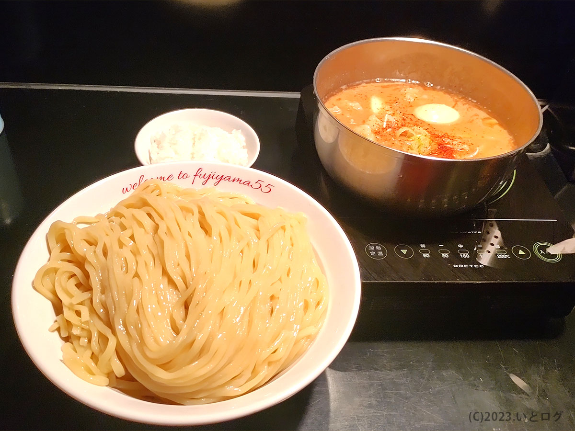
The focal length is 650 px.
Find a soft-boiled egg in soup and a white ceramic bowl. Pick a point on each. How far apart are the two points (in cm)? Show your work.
Soft-boiled egg in soup: at (436, 113), depth ≈ 62.0 cm
White ceramic bowl: at (199, 120), depth ≈ 65.3 cm
Offset in the image plane ≈ 23.0 cm
Depth offset = 65.3 − 62.0 = 3.3 cm
Total distance = √(offset in the image plane² + depth offset²) = √(23.0² + 3.3²) = 23.2 cm
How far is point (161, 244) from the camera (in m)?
0.452
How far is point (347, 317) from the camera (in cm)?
43.6
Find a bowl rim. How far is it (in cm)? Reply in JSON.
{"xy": [212, 408], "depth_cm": 39.8}
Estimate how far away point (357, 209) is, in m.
0.547
